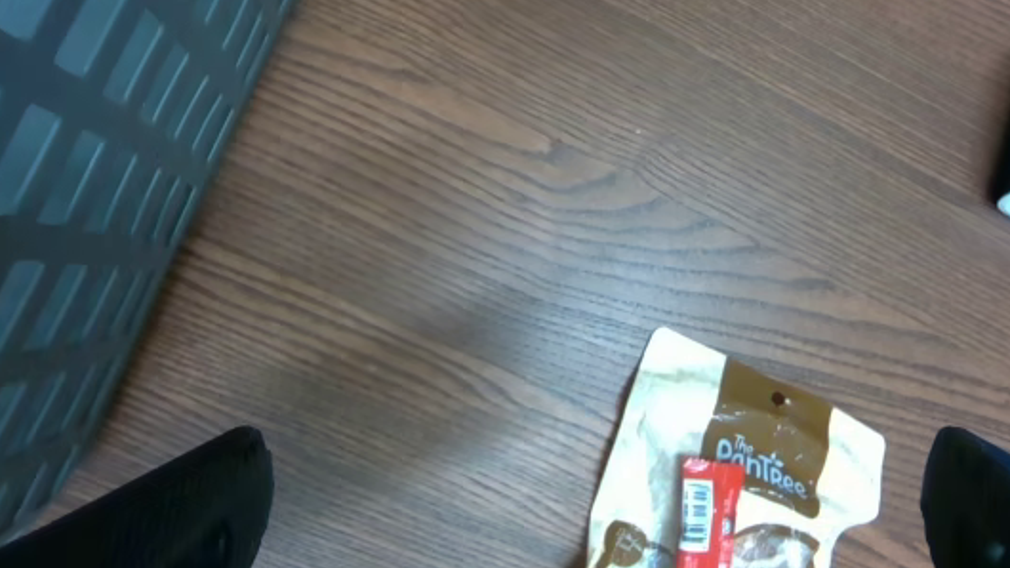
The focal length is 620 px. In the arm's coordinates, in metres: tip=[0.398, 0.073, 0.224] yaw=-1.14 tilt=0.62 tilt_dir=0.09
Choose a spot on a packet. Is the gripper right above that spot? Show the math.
Packet: pixel (709, 410)
Spot straight below the gripper: (481, 362)
Gap right in the image: about 0.117 m
Gap up in the image: about -0.025 m
Image right, in the arm's axes = (cos(yaw), sin(yaw)) = (cos(-1.14), sin(-1.14)) = (0.418, -0.909)
Image up, in the arm's axes = (-sin(yaw), cos(yaw)) = (0.909, 0.418)
Move = gap right * image right + gap up * image up = 0.117 * (0.418, -0.909) + (-0.025) * (0.909, 0.418) = (0.026, -0.117) m
Target = tip + move = (0.398, 0.073) + (0.026, -0.117) = (0.424, -0.044) m
Length of the move = sqrt(0.026^2 + (-0.117)^2) = 0.120 m
Lined up (within 0.02 m)? 0.120 >= 0.02, so no
